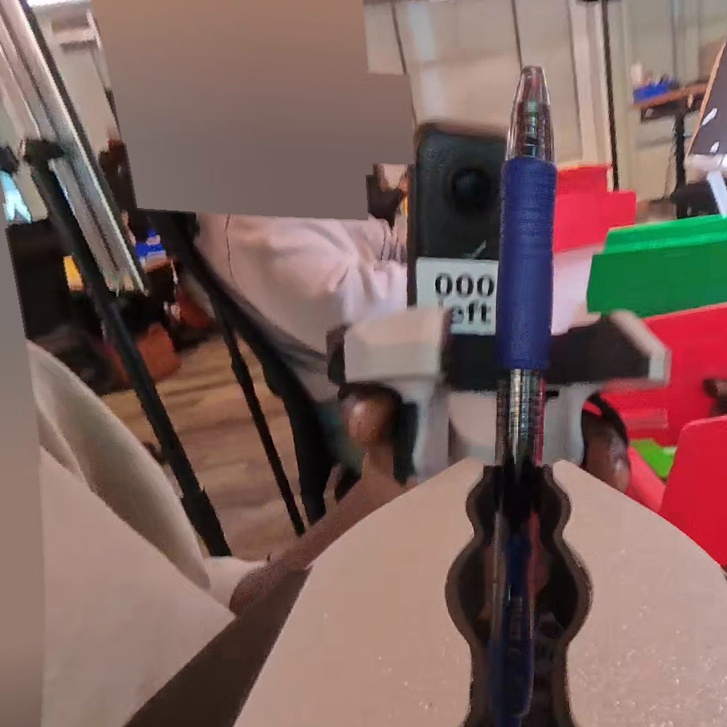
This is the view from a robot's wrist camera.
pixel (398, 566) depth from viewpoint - 9.3 cm
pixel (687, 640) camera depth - 7.0 cm
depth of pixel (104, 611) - 24.5 cm
